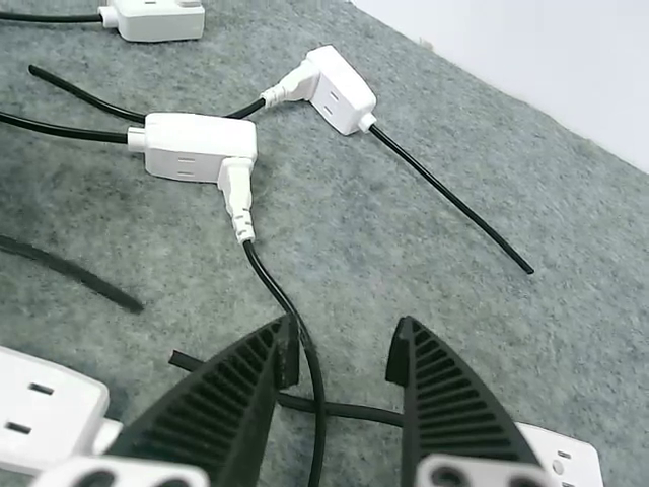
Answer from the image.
Along the camera's viewing axis, the point at (x=273, y=49) is 31 cm out.
Looking through the camera, the point at (x=235, y=60) is about 29 cm away.
Of the point at (x=221, y=403) and the point at (x=472, y=228), the one sitting further away is the point at (x=472, y=228).
The point at (x=472, y=228) lies at a distance from the point at (x=235, y=60) of about 18 cm.
Along the camera's viewing axis, the point at (x=150, y=74) is 26 cm out.
The estimated distance from the point at (x=584, y=460) to the point at (x=416, y=451) is 15 cm.
The point at (x=273, y=49) and the point at (x=150, y=74) sit about 9 cm from each other.
Of the point at (x=584, y=460) and the point at (x=416, y=451), the one with the larger depth is the point at (x=584, y=460).
